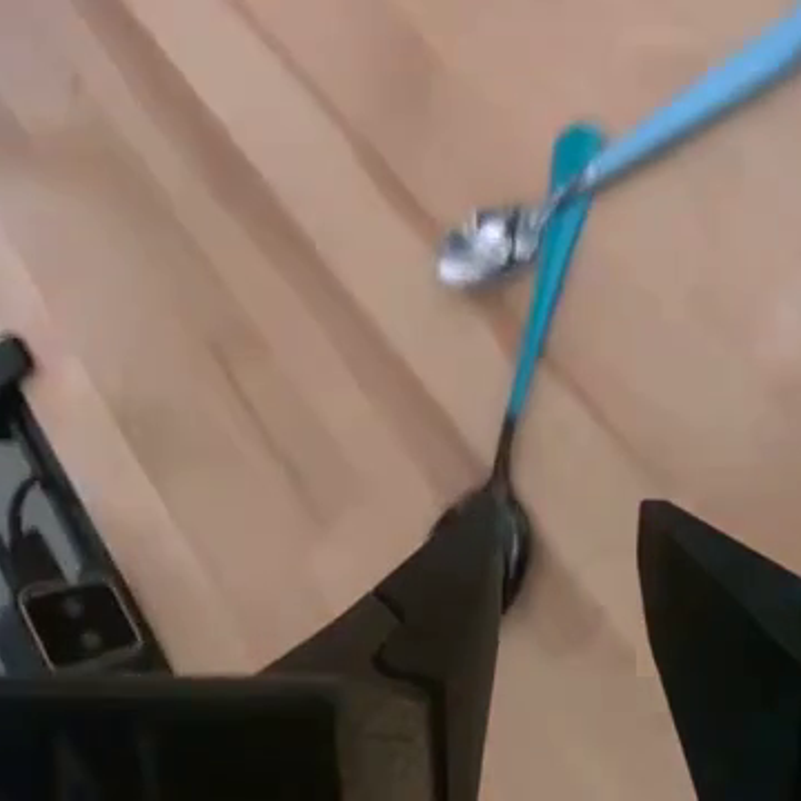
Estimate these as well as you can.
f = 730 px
(1) If the aim is to nudge the blue-handled spoon at (490, 245) so it ends up nearer the smooth blue plastic handle at (768, 58), should the gripper contact the blue-handled spoon at (490, 245) on its right or left side from the camera's perspective?
Solution: Left
(2) For a grab at the centre of this view, which way should the robot correct to get the smooth blue plastic handle at (768, 58), left or right?
Solution: Right
